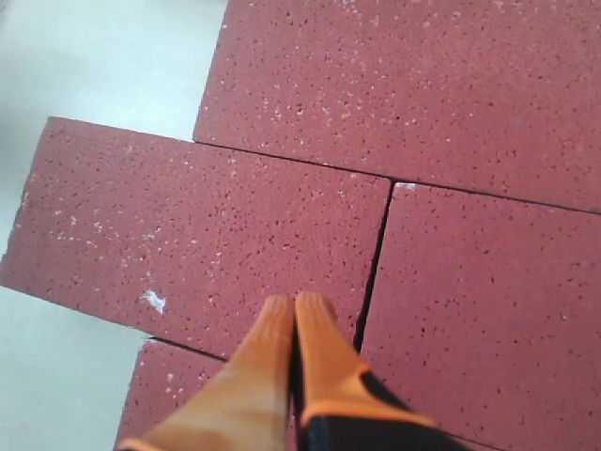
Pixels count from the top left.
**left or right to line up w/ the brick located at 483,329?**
Right

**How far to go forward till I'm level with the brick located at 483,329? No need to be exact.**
About 9 centimetres

